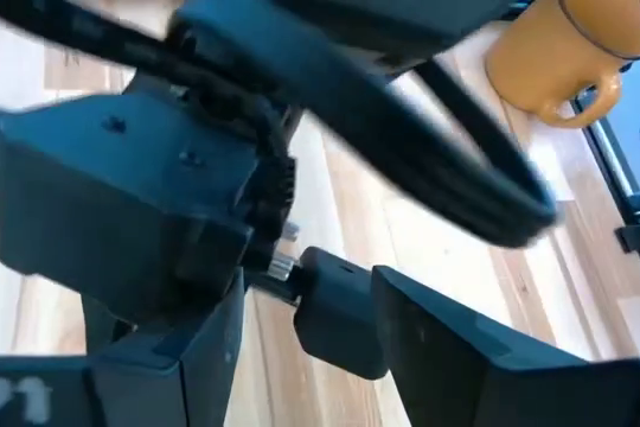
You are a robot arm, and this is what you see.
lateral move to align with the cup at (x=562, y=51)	Right 25.8 cm.
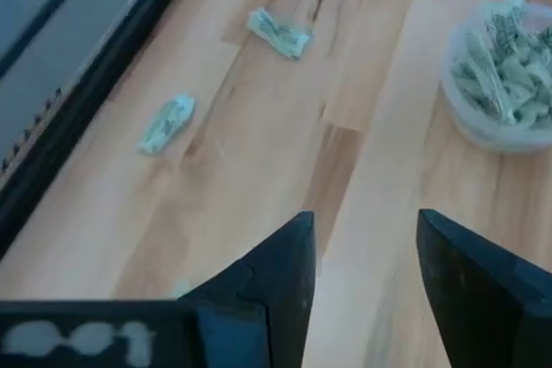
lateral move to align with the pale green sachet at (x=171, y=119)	Left 14.0 cm.
